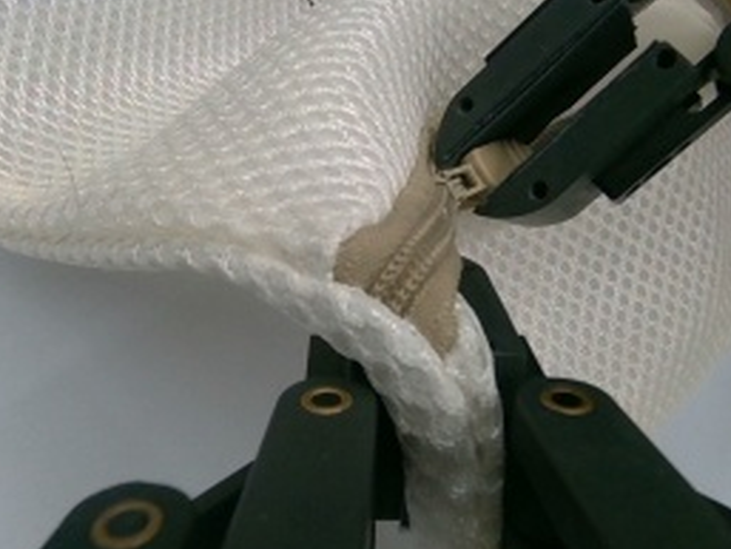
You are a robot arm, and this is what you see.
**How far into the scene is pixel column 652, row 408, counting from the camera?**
about 0.163 m

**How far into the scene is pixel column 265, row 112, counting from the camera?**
about 0.089 m

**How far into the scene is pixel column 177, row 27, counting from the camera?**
about 0.164 m

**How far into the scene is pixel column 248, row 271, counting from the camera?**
about 0.073 m

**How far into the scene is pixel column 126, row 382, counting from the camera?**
about 0.122 m

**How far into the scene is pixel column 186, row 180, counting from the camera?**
about 0.082 m

